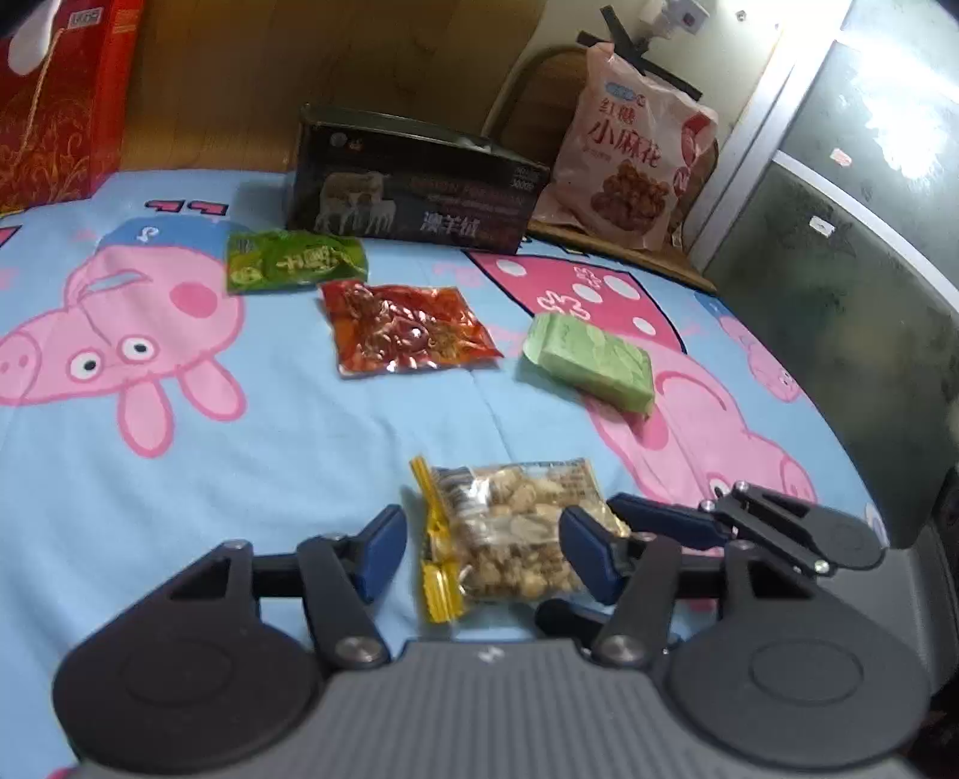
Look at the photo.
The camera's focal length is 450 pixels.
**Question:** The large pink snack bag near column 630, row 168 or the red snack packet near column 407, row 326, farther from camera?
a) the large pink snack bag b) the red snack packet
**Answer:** a) the large pink snack bag

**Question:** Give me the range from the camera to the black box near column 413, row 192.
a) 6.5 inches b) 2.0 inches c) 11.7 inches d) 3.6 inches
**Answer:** c) 11.7 inches

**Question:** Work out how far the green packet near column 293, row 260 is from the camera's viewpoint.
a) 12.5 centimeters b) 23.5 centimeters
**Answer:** b) 23.5 centimeters

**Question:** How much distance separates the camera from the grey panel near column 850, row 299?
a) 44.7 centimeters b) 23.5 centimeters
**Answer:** a) 44.7 centimeters

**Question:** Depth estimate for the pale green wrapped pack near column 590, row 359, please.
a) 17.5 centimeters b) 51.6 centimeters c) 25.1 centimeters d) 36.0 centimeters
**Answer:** c) 25.1 centimeters

